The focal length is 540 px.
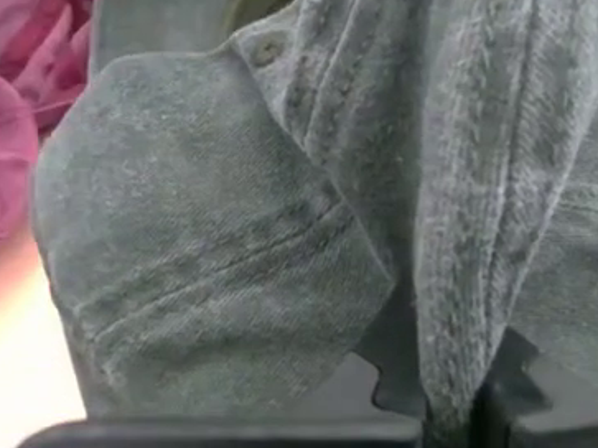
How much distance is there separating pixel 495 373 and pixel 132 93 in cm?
10.7

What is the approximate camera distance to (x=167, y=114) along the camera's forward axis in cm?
13.0

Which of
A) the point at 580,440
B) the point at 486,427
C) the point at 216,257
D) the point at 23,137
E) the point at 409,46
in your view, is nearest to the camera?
the point at 580,440

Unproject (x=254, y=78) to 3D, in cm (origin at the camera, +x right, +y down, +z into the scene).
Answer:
(-1.0, -3.3, 12.3)

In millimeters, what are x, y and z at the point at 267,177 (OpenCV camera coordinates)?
(-6, -10, 119)

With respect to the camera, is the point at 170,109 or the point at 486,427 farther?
the point at 170,109

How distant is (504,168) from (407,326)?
0.094ft

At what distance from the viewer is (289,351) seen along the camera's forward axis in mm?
110

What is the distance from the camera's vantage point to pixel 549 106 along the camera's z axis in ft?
0.266

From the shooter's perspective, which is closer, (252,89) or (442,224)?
(442,224)

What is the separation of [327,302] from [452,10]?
60 mm

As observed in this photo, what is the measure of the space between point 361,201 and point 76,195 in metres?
0.069

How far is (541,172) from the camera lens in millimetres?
81

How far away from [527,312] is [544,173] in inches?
1.39

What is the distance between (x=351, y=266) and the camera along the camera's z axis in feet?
0.361

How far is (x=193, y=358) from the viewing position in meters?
0.114

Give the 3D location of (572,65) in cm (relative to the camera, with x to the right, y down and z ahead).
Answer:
(4.4, -2.6, 8.2)

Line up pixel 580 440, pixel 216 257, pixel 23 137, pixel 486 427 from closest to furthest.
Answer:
pixel 580 440, pixel 486 427, pixel 216 257, pixel 23 137

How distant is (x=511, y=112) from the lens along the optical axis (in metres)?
0.080

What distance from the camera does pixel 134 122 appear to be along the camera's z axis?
132 millimetres

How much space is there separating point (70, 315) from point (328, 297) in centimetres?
5.9

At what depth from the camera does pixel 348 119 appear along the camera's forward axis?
0.333 ft
